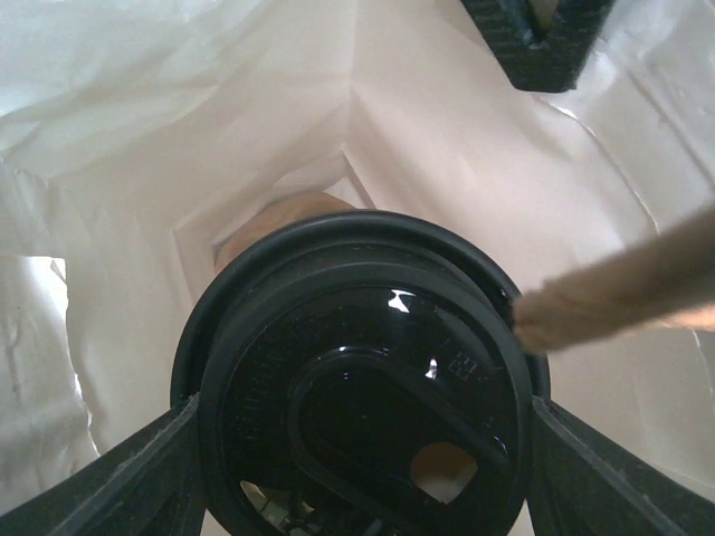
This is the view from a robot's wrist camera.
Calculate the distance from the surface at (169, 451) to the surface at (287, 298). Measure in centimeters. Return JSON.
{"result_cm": 3.5}
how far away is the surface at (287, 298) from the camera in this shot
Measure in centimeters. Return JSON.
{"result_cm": 8.6}
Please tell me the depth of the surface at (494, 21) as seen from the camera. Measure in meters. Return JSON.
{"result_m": 0.102}
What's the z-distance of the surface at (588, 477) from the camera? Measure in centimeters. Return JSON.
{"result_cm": 7.1}
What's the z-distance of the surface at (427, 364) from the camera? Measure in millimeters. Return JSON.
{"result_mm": 91}
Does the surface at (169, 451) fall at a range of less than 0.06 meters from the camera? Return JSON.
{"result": false}
